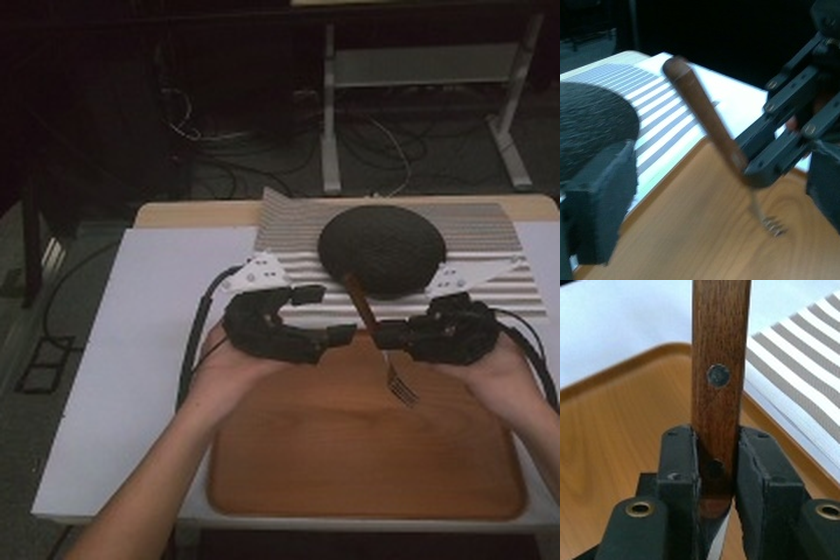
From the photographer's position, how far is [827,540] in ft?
0.202

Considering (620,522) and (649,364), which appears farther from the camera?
(649,364)

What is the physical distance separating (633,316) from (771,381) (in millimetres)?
182

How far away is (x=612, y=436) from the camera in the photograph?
27.4 cm

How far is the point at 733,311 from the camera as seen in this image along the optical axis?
0.081 meters

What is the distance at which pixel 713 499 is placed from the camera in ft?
0.313

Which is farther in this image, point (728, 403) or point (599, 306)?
point (599, 306)

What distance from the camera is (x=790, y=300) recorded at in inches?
14.75

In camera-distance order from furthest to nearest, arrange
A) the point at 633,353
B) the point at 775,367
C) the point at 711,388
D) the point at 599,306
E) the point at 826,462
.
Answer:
1. the point at 599,306
2. the point at 633,353
3. the point at 775,367
4. the point at 826,462
5. the point at 711,388

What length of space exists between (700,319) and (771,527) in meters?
0.049

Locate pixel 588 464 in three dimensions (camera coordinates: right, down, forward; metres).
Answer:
(-0.085, 0.034, 0.260)

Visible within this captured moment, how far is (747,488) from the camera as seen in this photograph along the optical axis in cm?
8.6

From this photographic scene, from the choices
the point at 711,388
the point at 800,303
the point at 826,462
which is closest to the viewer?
the point at 711,388

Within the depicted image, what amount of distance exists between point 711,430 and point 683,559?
0.105 ft

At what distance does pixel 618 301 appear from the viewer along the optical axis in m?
0.412

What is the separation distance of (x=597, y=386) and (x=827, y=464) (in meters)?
0.203

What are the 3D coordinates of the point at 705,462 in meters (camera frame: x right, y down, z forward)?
(0.001, 0.011, 0.093)

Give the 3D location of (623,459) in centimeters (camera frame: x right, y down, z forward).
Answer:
(-5.8, 3.0, 25.9)

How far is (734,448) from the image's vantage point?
92 millimetres

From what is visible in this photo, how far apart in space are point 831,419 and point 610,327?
0.247 m

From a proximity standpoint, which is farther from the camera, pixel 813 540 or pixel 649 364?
pixel 649 364

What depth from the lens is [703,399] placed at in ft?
0.287

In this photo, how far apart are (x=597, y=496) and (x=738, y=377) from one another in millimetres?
186
